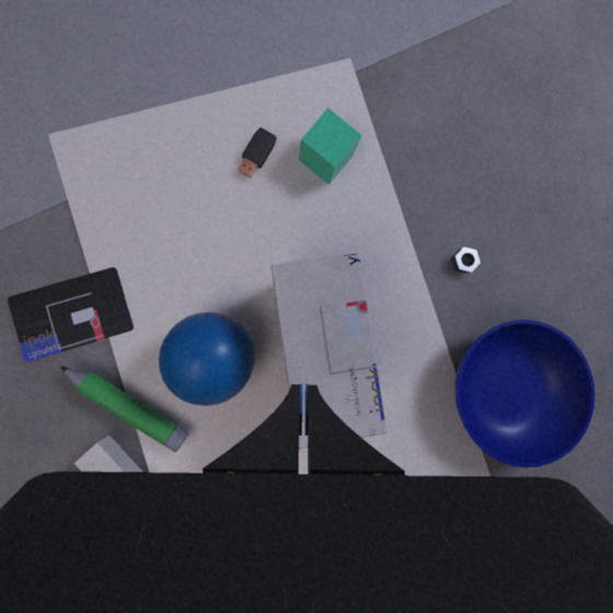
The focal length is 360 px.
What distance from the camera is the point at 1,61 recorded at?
107.0cm

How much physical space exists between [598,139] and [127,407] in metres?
0.472

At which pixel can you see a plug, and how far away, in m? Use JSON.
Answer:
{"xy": [256, 151], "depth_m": 0.295}

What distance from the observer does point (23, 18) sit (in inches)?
42.64

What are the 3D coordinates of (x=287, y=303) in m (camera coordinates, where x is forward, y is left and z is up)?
(0.210, 0.011, 0.002)

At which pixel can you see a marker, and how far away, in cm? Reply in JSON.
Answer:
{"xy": [127, 408], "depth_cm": 26.7}

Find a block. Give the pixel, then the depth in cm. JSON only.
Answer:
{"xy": [106, 458], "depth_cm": 26.3}

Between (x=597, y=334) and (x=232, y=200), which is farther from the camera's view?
(x=597, y=334)

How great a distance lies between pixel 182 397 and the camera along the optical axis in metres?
0.237

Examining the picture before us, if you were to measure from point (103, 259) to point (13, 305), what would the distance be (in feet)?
0.250

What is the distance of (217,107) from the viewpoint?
0.304 m

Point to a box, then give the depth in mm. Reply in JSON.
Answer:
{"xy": [330, 338], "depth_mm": 210}

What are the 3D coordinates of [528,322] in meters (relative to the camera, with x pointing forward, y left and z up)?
(0.282, -0.176, -0.013)

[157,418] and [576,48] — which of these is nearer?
[157,418]

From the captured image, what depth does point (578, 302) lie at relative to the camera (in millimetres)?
321

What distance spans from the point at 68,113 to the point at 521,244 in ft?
4.253

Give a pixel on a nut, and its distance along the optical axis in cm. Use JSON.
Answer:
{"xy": [471, 257], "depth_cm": 31.0}

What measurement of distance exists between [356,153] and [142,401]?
0.895 feet

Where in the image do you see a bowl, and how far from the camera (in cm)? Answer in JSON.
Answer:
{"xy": [524, 393], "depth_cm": 30.5}

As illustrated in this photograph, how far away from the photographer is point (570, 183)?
327mm

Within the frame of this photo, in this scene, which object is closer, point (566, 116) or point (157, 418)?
point (157, 418)

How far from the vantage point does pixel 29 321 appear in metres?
0.281

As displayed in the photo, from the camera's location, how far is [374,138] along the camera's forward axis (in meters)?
0.313
